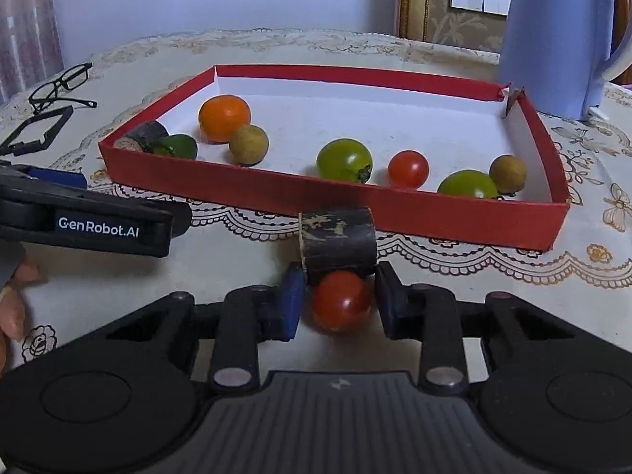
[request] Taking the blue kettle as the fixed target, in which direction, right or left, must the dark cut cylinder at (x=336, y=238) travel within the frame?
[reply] Right.
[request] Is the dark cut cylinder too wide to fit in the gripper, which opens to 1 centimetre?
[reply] Yes.
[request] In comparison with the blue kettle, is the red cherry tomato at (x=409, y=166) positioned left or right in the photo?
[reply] Left.
